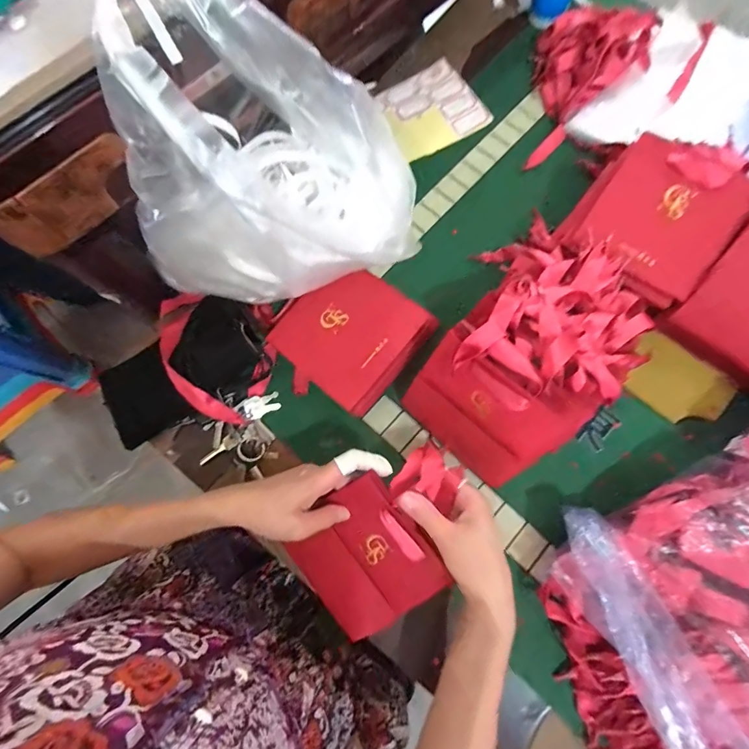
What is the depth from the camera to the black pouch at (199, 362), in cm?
48.7
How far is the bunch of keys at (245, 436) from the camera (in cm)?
48.3
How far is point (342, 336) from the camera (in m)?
0.46
